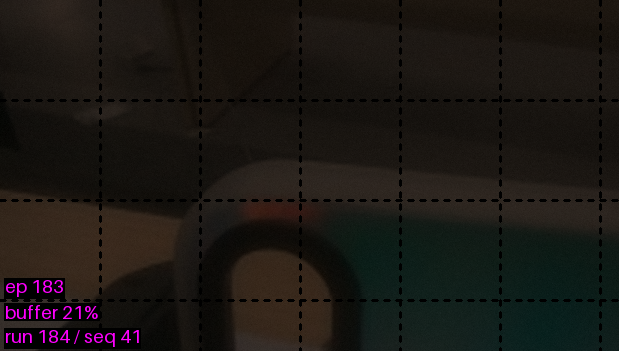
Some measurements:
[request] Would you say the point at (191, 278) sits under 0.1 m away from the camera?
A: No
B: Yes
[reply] B
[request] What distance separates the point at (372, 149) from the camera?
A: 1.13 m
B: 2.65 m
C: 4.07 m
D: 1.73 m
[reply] D
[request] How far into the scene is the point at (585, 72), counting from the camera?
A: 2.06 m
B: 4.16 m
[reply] A
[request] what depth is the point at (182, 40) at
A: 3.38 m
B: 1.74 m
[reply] B
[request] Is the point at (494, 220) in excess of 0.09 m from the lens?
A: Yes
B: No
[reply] B
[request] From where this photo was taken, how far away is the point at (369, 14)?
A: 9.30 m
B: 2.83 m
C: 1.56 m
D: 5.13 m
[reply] C
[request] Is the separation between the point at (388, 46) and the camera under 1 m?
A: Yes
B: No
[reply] B
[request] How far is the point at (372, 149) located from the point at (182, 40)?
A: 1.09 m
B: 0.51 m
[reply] B
